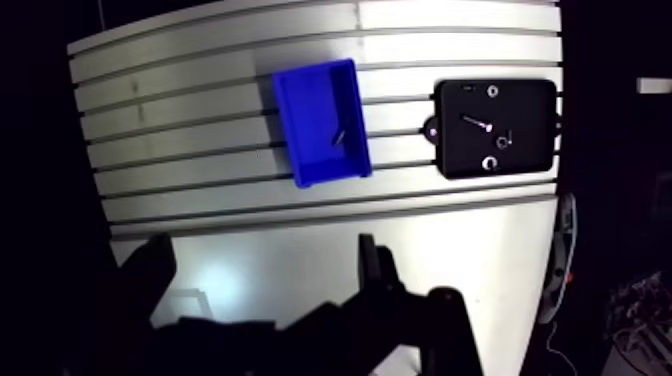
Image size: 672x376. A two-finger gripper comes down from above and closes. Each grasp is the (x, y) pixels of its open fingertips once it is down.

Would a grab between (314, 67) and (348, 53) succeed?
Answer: No

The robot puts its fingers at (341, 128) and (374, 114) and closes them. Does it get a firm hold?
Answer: Yes

